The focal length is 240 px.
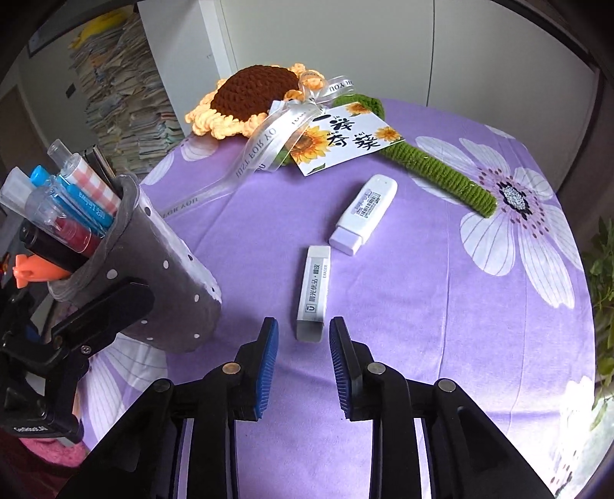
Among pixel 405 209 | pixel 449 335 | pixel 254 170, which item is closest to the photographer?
pixel 449 335

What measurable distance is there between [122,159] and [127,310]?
5.047 feet

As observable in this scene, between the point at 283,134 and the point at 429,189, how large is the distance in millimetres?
146

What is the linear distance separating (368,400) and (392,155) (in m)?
0.214

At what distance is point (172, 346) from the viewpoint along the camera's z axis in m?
0.122

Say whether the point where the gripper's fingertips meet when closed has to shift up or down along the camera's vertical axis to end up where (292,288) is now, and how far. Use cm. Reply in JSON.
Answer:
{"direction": "up", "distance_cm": 2.0}

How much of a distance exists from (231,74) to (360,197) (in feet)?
2.140

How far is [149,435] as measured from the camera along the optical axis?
0.140 ft

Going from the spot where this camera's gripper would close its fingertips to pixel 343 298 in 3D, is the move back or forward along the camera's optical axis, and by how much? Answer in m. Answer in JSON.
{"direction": "forward", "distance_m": 0.021}

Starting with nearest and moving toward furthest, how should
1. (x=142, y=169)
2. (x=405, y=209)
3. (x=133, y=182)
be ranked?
(x=133, y=182) < (x=405, y=209) < (x=142, y=169)

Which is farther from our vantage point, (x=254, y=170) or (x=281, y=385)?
(x=254, y=170)

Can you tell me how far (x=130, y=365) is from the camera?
0.134m

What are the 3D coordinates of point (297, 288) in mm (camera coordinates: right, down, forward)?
(-5, 17, 157)

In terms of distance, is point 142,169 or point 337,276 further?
point 142,169

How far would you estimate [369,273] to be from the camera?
15.7 cm

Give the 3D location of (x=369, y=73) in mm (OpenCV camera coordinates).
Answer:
(160, -470, 432)

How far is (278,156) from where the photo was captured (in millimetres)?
207

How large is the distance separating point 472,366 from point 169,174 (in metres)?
0.377

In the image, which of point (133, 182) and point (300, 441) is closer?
point (133, 182)

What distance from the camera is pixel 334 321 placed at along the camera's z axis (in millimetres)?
114

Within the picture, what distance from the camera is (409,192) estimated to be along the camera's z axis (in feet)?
0.640

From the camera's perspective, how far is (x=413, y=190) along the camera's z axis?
0.197 meters

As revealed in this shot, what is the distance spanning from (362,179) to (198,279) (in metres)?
0.168

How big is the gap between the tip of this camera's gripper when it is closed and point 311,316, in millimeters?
9

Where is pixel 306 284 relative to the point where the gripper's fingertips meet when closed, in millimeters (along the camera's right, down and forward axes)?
(0, -23, 18)

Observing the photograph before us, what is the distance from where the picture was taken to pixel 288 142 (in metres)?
0.201

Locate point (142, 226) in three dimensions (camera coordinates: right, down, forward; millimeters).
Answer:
(-67, -15, 80)
